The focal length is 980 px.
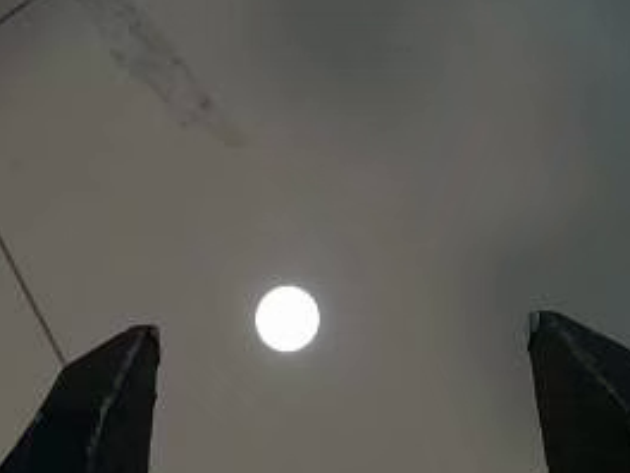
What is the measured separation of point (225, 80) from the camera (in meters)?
0.798

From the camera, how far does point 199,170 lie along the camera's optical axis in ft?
2.583

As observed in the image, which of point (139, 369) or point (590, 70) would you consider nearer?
point (139, 369)

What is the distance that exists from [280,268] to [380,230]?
8.3 centimetres

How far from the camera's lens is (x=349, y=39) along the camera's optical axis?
78.9 cm

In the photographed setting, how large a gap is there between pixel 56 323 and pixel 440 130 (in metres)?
0.344

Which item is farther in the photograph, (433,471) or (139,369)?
(433,471)

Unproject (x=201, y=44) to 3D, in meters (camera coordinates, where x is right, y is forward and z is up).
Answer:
(-0.096, 0.808, 0.159)

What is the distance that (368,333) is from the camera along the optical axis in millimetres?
735

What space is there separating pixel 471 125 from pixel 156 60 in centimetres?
26.6

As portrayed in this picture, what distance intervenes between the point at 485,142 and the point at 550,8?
117 millimetres

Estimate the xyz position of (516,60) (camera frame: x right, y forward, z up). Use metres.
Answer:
(0.154, 0.761, 0.135)

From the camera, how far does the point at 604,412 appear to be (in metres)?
0.091

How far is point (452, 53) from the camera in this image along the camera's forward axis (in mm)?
772

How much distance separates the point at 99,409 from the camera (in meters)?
0.087

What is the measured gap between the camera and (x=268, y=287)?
75.8 centimetres

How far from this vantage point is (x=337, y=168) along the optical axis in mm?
769

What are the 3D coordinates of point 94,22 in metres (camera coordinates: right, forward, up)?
(-0.191, 0.827, 0.182)

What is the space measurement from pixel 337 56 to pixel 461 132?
0.389ft

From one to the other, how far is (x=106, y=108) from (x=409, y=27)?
0.259 m
